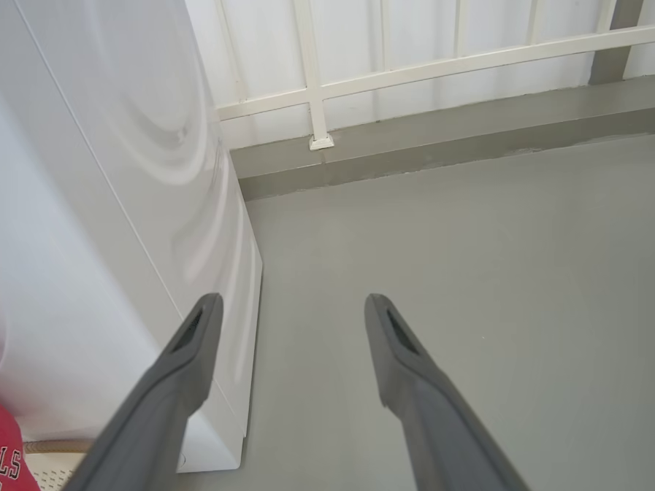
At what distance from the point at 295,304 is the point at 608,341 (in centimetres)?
49.9

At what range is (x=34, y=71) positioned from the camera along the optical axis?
0.192 m

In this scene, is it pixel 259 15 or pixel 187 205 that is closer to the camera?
pixel 187 205

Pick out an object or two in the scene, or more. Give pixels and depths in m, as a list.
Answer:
- white railing (437, 71): 1.103 m

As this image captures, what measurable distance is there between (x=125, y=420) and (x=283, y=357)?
0.563 metres

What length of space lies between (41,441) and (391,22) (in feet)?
4.007

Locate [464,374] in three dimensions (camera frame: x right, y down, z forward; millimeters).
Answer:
(198, 191, 540)

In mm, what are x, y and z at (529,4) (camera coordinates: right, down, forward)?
(538, -648, 1068)

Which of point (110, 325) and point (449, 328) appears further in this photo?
point (449, 328)

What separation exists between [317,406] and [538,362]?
1.082 feet

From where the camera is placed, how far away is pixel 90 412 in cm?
32.7

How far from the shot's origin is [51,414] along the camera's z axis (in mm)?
324

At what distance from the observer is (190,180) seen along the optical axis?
16.87 inches

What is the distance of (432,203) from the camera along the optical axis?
0.940 meters

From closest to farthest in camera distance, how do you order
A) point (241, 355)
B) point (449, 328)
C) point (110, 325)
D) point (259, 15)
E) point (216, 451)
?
1. point (110, 325)
2. point (216, 451)
3. point (241, 355)
4. point (449, 328)
5. point (259, 15)

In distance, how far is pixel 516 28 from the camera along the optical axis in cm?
109.7

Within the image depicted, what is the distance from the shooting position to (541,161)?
1035 mm

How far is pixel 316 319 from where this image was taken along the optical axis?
2.171ft
